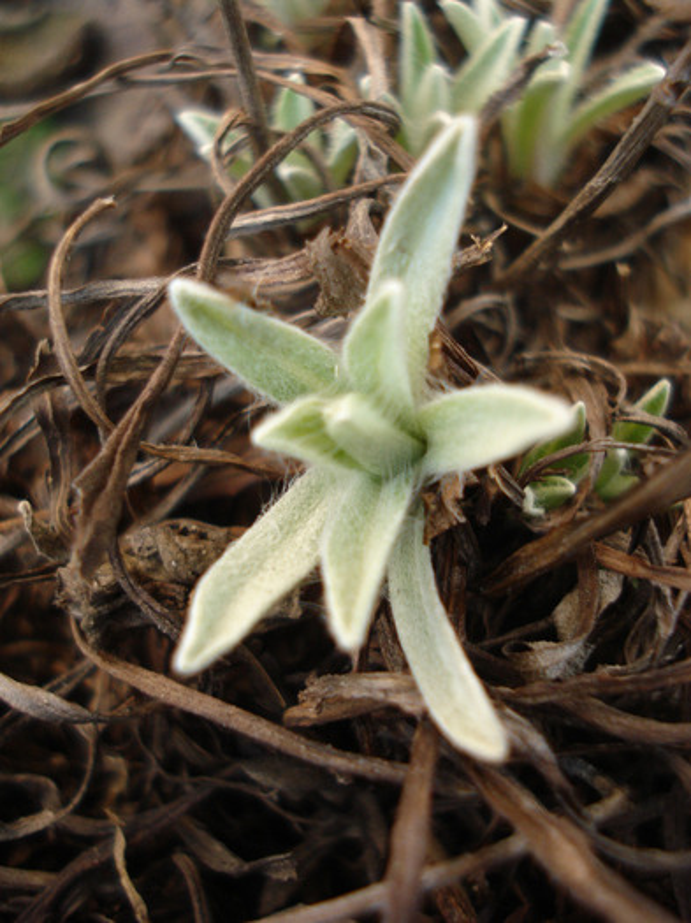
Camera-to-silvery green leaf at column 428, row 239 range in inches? 3.0
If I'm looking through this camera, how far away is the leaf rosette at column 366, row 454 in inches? 3.0
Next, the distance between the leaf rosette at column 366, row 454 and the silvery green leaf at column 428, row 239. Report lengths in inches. 0.7
